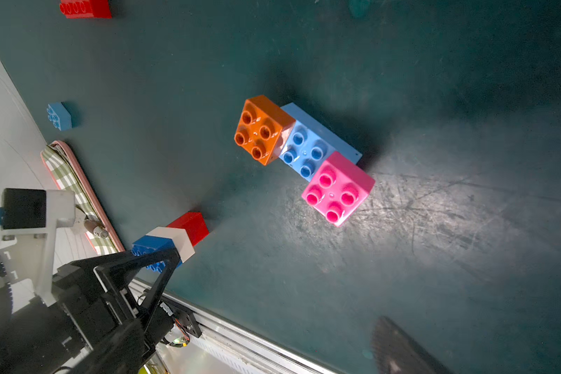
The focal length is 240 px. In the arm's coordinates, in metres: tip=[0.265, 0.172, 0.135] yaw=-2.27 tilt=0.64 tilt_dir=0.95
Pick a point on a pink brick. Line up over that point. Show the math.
Pink brick: at (337, 188)
Going straight down, the gripper lands at: (329, 227)
Gap right in the image ≈ -0.001 m
Gap up in the image ≈ 0.026 m
Image right, in the arm's axes = (cos(yaw), sin(yaw)) = (cos(-2.27), sin(-2.27)) = (-0.644, -0.765)
Image up, in the arm's axes = (-sin(yaw), cos(yaw)) = (0.765, -0.644)
Move = gap right · image right + gap up · image up = -0.001 · (-0.644, -0.765) + 0.026 · (0.765, -0.644) = (0.021, -0.016) m
New position = tip + move = (0.265, 0.172) + (0.021, -0.016) = (0.286, 0.156) m
Distance to move = √(0.021² + (-0.016)²) = 0.026 m
Lined up already (within 0.02 m)? 0.026 ≥ 0.02, so no
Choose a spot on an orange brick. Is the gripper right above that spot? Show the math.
Orange brick: at (261, 130)
Going straight down, the gripper lands at: (329, 227)
Gap right in the image ≈ -0.054 m
Gap up in the image ≈ 0.052 m
Image right, in the arm's axes = (cos(yaw), sin(yaw)) = (cos(-2.27), sin(-2.27)) = (-0.644, -0.765)
Image up, in the arm's axes = (-sin(yaw), cos(yaw)) = (0.765, -0.644)
Move = gap right · image right + gap up · image up = -0.054 · (-0.644, -0.765) + 0.052 · (0.765, -0.644) = (0.075, 0.008) m
New position = tip + move = (0.265, 0.172) + (0.075, 0.008) = (0.340, 0.180) m
Distance to move = √(0.075² + 0.008²) = 0.075 m
Lined up (within 0.02 m)? 0.075 ≥ 0.02, so no
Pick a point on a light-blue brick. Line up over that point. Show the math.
Light-blue brick: at (308, 146)
Going straight down, the gripper lands at: (329, 227)
Gap right in the image ≈ -0.031 m
Gap up in the image ≈ 0.041 m
Image right, in the arm's axes = (cos(yaw), sin(yaw)) = (cos(-2.27), sin(-2.27)) = (-0.644, -0.765)
Image up, in the arm's axes = (-sin(yaw), cos(yaw)) = (0.765, -0.644)
Move = gap right · image right + gap up · image up = -0.031 · (-0.644, -0.765) + 0.041 · (0.765, -0.644) = (0.051, -0.003) m
New position = tip + move = (0.265, 0.172) + (0.051, -0.003) = (0.316, 0.169) m
Distance to move = √(0.051² + (-0.003)²) = 0.051 m
Lined up already (within 0.02 m)? 0.051 ≥ 0.02, so no
